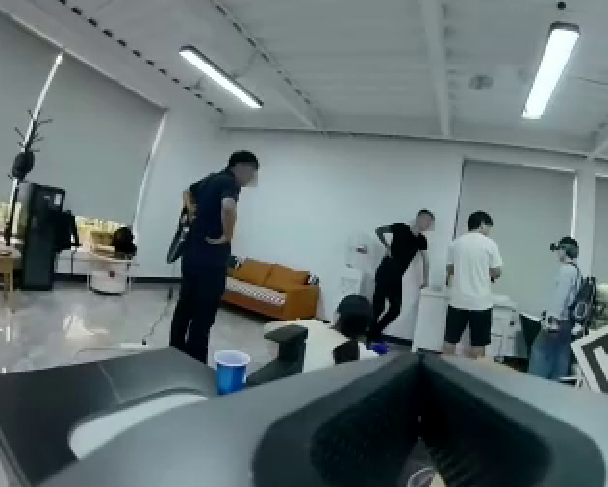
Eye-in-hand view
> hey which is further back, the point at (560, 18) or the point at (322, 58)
the point at (322, 58)
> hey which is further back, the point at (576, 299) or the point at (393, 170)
the point at (393, 170)
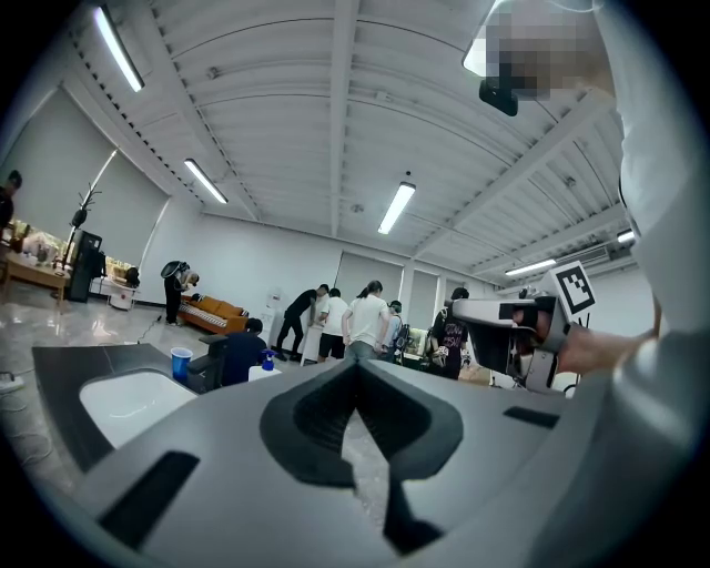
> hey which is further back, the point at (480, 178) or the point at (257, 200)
the point at (257, 200)
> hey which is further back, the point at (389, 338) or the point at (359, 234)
the point at (359, 234)
